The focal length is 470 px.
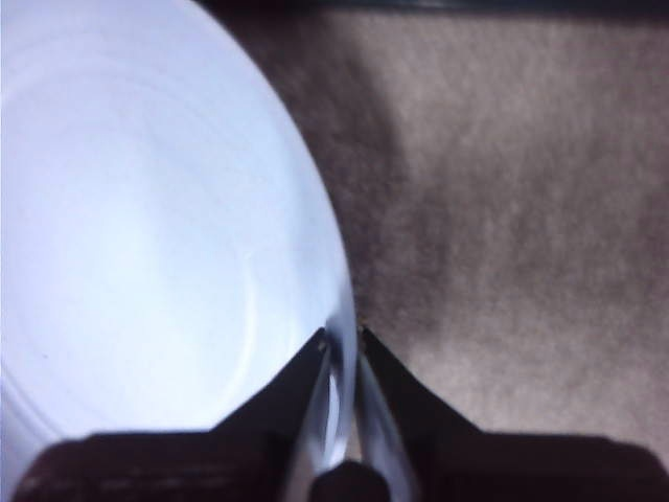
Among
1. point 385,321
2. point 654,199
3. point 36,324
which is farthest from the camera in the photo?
point 36,324

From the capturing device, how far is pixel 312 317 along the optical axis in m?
0.139

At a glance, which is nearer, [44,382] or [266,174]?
[266,174]

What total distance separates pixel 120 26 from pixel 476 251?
11.8 cm

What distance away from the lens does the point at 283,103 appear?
12.8cm

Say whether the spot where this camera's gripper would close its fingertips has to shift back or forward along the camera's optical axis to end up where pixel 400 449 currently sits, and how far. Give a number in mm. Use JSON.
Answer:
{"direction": "back", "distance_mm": 45}

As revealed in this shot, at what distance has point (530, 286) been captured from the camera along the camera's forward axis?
11.7 cm

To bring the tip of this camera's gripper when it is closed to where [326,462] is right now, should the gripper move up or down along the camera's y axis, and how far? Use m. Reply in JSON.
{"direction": "down", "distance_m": 0.028}

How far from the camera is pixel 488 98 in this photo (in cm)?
11.1

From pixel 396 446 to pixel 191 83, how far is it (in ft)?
0.360

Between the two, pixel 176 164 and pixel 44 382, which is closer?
pixel 176 164

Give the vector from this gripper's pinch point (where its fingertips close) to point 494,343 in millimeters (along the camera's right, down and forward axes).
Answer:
(39, -5, 0)

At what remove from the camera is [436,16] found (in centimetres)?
11.0

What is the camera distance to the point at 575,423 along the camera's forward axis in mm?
121

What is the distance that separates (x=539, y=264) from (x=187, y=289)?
105 mm

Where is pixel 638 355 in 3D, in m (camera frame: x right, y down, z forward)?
(0.070, 0.025, 0.112)

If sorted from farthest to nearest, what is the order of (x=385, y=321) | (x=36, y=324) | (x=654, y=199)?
1. (x=36, y=324)
2. (x=385, y=321)
3. (x=654, y=199)

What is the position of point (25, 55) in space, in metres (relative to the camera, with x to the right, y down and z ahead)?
(-0.099, -0.061, 0.148)

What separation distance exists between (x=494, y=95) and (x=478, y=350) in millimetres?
65

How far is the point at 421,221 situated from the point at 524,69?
4.2 cm

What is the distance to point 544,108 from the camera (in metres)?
0.107

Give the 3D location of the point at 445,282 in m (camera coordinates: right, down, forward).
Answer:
(0.027, 0.009, 0.124)

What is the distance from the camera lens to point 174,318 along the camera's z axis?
0.157 m

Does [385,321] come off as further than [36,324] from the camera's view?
No

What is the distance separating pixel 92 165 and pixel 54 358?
0.257ft

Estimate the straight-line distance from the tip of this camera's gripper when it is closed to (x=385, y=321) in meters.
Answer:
0.017

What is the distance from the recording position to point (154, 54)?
0.444 feet
